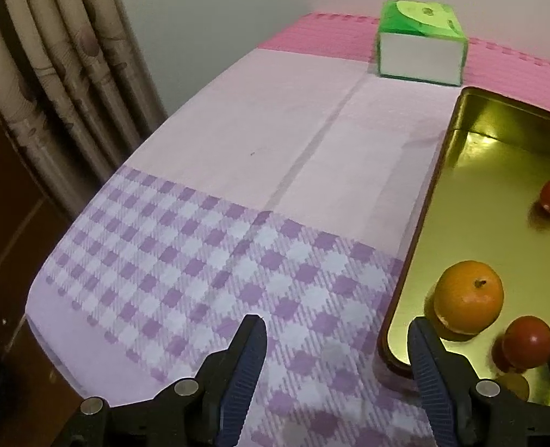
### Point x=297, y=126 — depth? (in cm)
30

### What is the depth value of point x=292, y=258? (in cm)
22

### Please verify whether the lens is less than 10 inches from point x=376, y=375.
yep

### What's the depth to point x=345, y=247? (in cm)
22

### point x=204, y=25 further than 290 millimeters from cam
yep

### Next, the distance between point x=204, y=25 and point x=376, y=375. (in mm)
744

